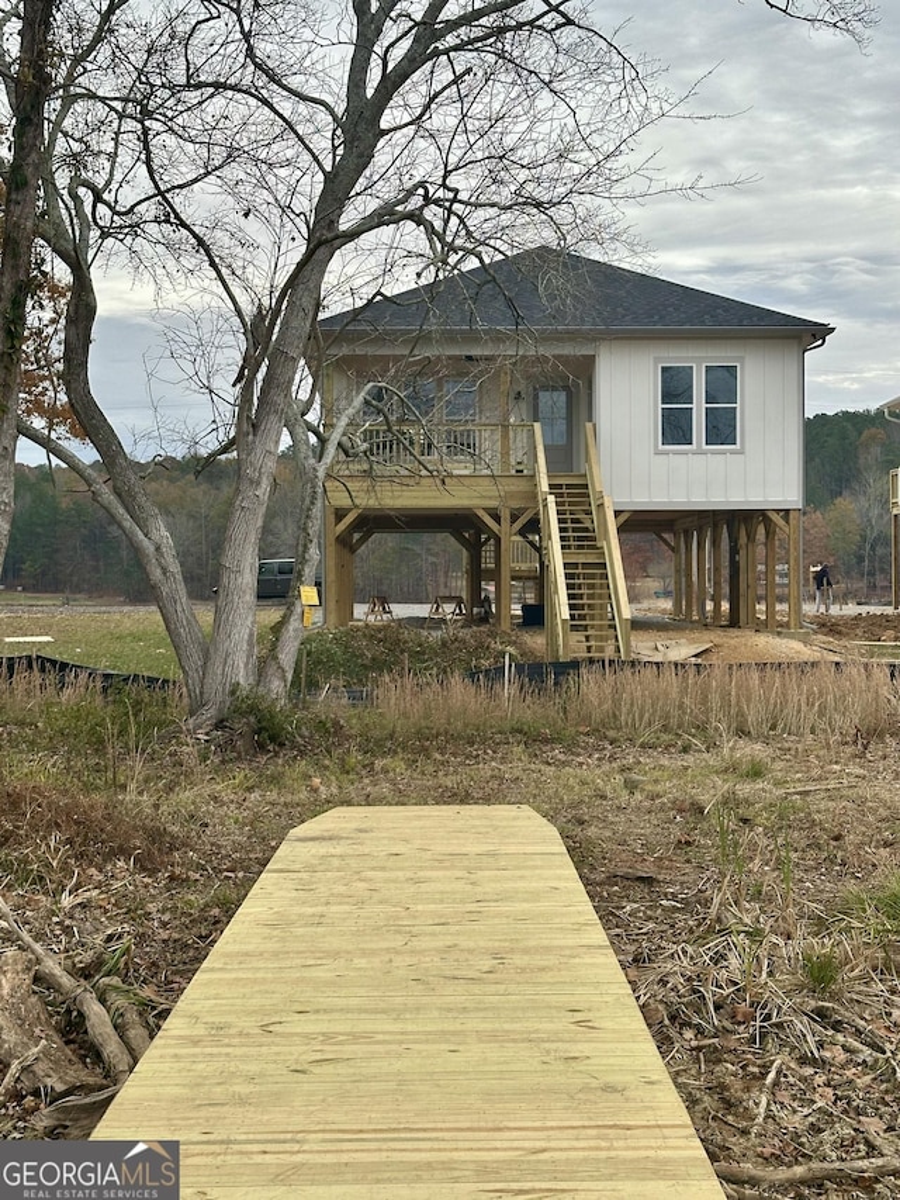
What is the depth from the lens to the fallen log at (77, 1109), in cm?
297.1
